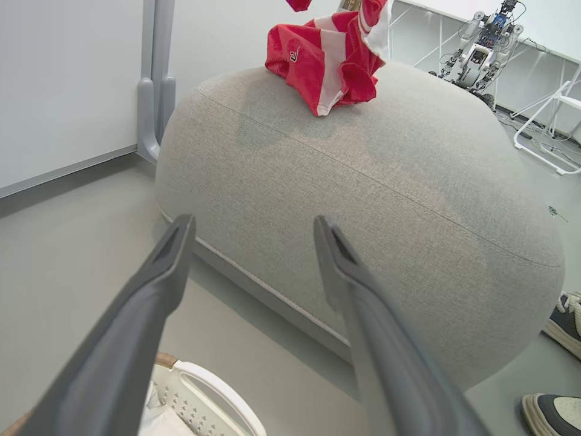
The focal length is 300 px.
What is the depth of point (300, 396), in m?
0.445
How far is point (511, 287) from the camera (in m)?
0.296
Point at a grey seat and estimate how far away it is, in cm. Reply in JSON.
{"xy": [371, 200], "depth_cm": 33.1}
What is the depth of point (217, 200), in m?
0.419
